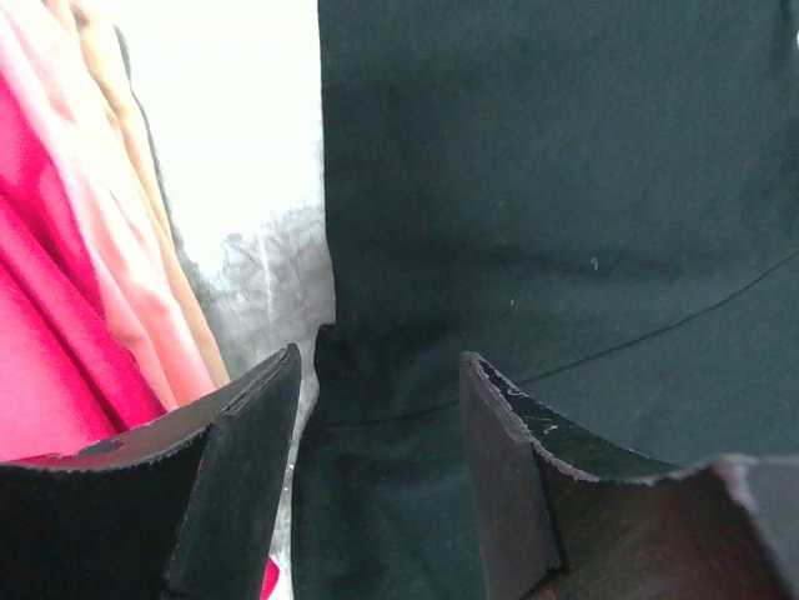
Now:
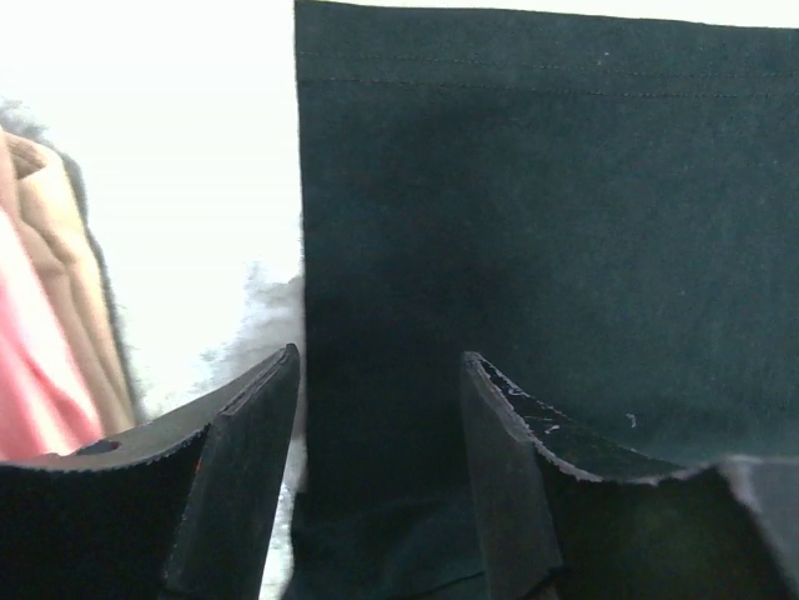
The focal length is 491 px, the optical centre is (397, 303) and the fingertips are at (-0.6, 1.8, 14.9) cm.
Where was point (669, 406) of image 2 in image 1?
[623, 254]
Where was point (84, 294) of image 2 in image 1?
[133, 145]
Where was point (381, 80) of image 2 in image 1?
out of view
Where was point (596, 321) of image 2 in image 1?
[565, 183]
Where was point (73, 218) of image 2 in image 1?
[121, 74]
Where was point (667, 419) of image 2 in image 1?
[621, 264]
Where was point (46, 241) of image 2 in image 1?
[102, 92]
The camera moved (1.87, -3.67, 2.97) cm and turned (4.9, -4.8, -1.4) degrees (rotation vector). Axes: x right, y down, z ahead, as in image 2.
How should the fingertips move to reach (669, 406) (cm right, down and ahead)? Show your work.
Match in image 1: (623, 254)
Lens distortion: small
Without the rotation = (623, 254) rotated by (-4.9, 4.8, 1.4) degrees = (674, 301)
Shift in y = 301 - 406 = -105 px
Pixels from centre = 301 - 303 = -2 px
Depth = (focal length · move down - pixels from centre · move ahead) / shift = (491 · (-3.67) - (-2) · 2.97) / (-105) = (-1801.97 - (-5.94)) / (-105) = -1796.03 / (-105) = 17.1 cm
Right of the camera = (x - centre x) · depth / focal length = (669 - 397) · 17.1 / 491 = 9.5 cm
Down from the camera = (y - centre y) · depth / focal length = (406 - 303) · 17.1 / 491 = 3.6 cm
Offset = (right, down, depth) - fingertips = (9.5, 3.6, 17.1) - (-0.6, 1.8, 14.9) = (10.1, 1.8, 2.2) cm
Is that point where the fingertips would close? no
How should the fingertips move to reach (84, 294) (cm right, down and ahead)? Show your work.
Match in image 1: (133, 145)
Lens distortion: small
Without the rotation = (133, 145) rotated by (-4.9, 4.8, 1.4) degrees = (192, 190)
Shift in x = 192 - 84 = 108 px
Pixels from centre = 192 - 397 = -205 px
Depth = (focal length · move right - pixels from centre · move ahead) / shift = (491 · 1.87 - (-205) · 2.97) / 108 = (918.17 - (-608.85)) / 108 = 1527.02 / 108 = 14.1 cm
Right of the camera ≈ -9.1 cm
Down from the camera ≈ -0.3 cm
Offset = (right, down, depth) - fingertips = (-9.1, -0.3, 14.1) - (-0.6, 1.8, 14.9) = (-8.5, -2.1, -0.8) cm
Is that point where the fingertips would close? no
